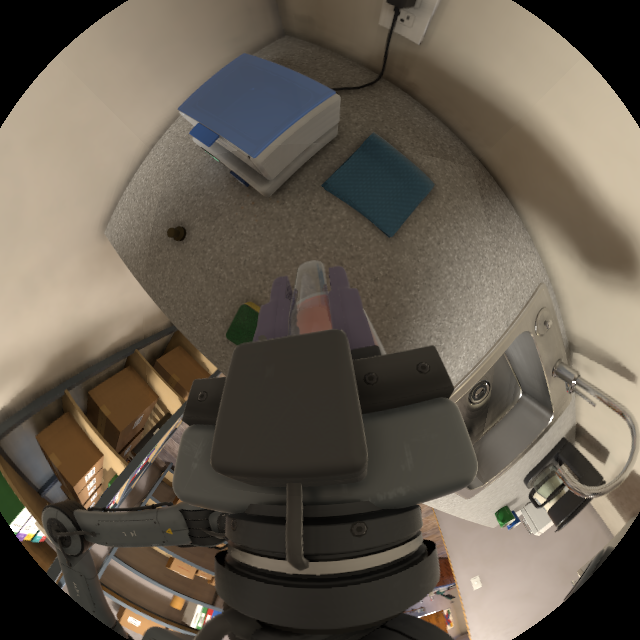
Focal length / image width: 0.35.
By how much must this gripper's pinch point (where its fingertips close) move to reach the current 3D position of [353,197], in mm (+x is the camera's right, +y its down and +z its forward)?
(55, -158, 138)

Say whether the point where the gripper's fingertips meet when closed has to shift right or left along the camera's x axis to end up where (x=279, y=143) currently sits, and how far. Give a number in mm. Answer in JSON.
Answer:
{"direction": "left", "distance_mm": 40}

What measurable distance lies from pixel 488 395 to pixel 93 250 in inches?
47.11

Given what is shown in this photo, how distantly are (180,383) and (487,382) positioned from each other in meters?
1.384

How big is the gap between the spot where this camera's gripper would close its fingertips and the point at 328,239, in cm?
18.9

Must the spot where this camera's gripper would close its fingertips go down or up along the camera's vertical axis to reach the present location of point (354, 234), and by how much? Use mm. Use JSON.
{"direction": "up", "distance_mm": 104}

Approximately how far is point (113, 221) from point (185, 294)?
0.283m

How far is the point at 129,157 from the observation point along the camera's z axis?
24.8 cm

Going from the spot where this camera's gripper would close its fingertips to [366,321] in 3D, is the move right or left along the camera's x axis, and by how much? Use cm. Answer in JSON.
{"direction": "right", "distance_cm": 2.7}

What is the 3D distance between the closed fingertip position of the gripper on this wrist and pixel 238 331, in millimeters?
210

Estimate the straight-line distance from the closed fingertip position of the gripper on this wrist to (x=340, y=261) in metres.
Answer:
0.185

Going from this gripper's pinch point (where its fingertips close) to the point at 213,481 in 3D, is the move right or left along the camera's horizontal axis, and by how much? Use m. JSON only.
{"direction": "left", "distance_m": 0.025}

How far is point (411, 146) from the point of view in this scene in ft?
0.889

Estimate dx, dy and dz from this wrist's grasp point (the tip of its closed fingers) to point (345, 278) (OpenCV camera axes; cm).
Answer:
(2.1, -0.2, -2.4)

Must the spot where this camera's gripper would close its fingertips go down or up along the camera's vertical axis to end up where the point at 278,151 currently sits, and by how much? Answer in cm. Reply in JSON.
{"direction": "up", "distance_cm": 17.4}

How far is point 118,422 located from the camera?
576 millimetres

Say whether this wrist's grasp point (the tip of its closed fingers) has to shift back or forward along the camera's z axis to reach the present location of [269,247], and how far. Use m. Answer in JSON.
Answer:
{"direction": "forward", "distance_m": 0.168}

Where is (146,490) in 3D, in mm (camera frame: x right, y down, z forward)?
(-1967, 1933, 1468)

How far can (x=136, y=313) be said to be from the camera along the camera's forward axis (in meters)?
0.707

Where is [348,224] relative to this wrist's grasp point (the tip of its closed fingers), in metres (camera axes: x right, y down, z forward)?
(0.048, -0.119, 0.155)
